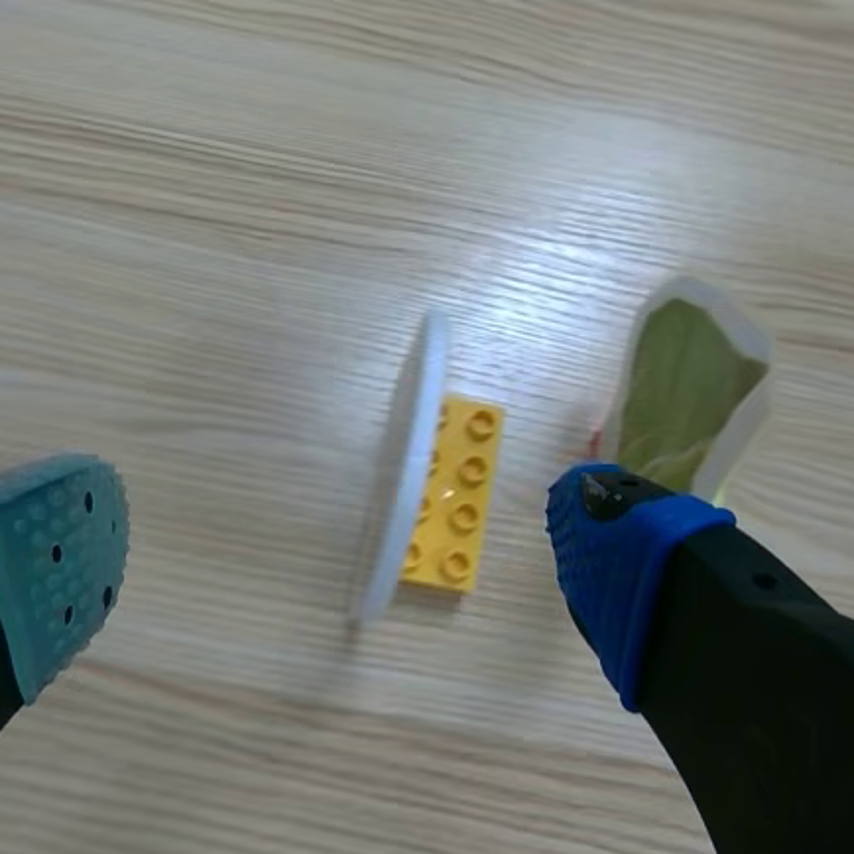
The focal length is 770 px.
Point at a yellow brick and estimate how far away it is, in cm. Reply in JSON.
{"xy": [443, 555], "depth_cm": 25.4}
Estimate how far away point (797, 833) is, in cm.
8.0
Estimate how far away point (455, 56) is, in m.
0.32
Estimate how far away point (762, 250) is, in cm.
31.5
